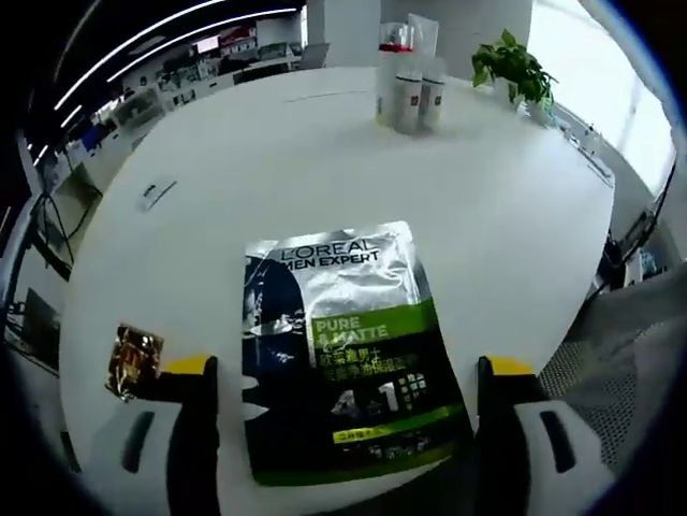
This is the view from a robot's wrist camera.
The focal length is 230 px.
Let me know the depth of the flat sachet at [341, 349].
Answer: Around 0.116m.
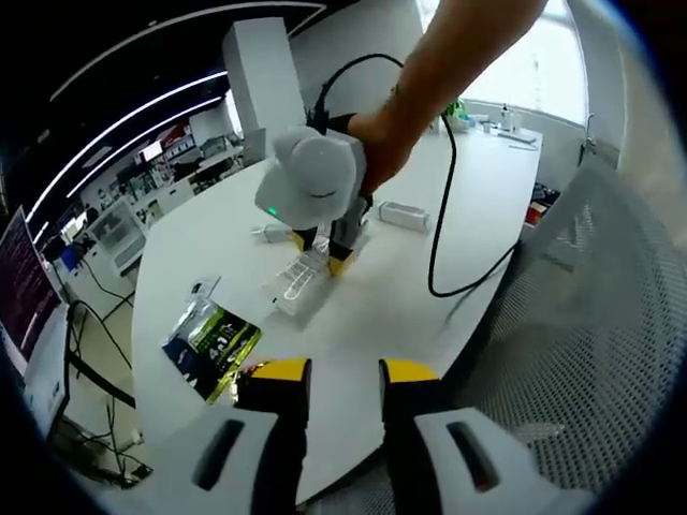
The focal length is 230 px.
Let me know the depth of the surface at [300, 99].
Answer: Around 2.552m.
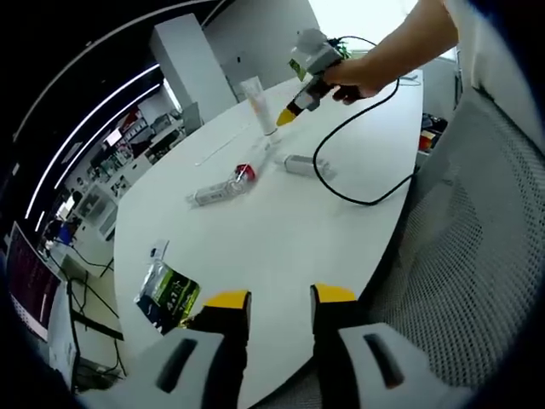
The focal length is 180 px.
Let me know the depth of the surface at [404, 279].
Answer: Around 0.151m.
